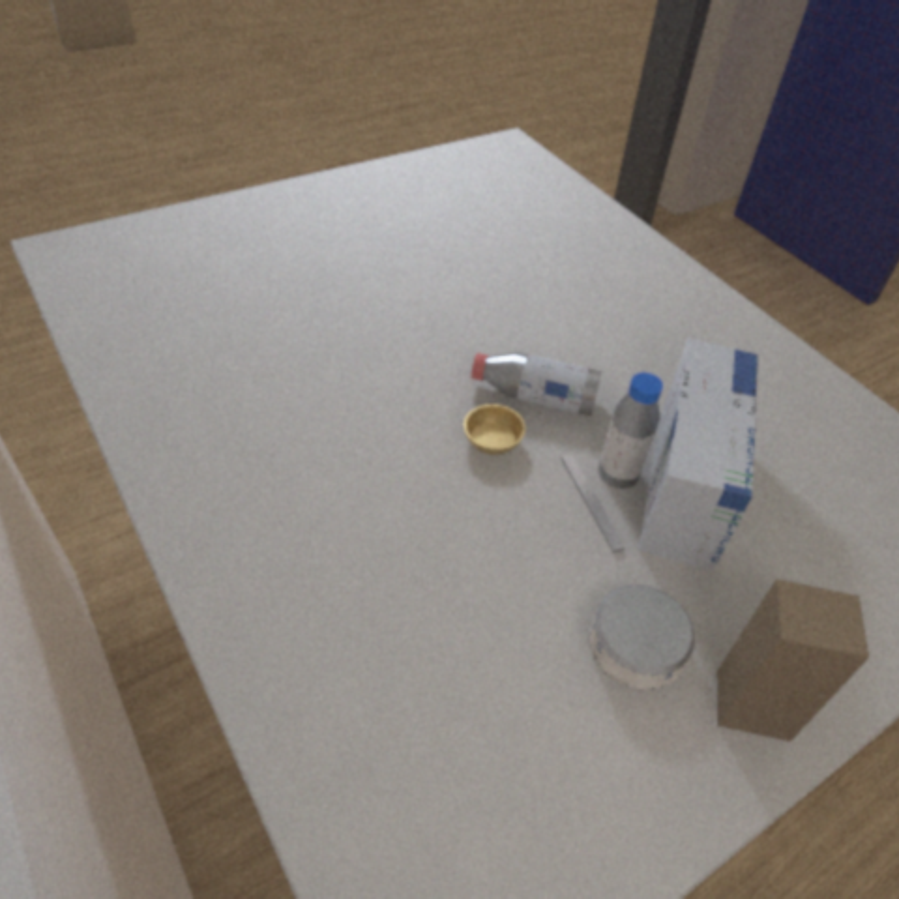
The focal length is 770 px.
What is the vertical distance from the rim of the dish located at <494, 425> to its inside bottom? about 1.8 centimetres
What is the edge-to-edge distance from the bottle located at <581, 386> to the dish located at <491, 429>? about 2.5 centimetres
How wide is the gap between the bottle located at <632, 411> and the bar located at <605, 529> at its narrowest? about 1.8 centimetres
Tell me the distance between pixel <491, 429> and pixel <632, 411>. about 16.8 centimetres
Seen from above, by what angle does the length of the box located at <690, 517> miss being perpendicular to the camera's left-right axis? about 14 degrees
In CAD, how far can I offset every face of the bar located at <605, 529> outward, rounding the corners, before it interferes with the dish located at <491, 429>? about 4.5 centimetres
